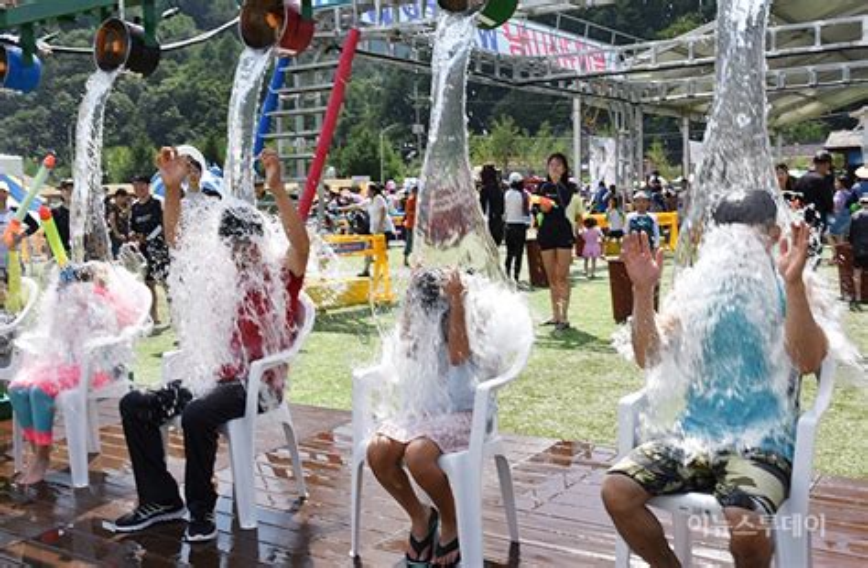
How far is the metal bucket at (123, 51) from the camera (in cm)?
457.0
